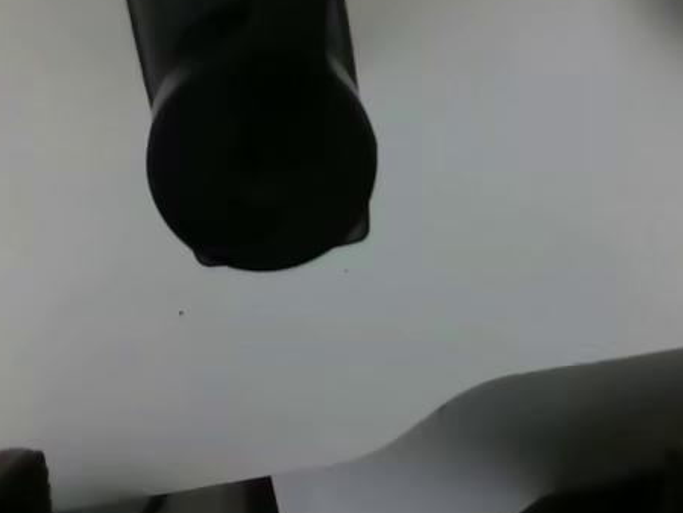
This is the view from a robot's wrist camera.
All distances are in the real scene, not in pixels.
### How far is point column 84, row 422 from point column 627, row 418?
Around 19.9 cm.

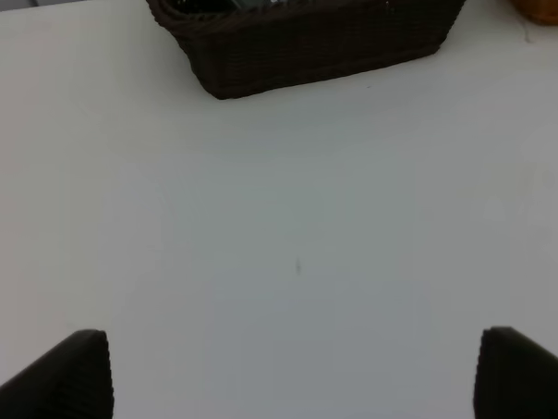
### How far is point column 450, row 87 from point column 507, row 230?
Around 16.9 cm.

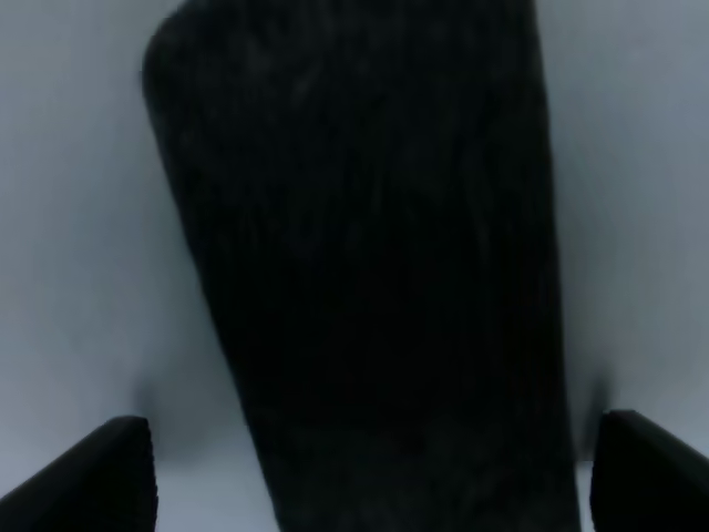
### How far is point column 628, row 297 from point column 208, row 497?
Around 9.5 cm.

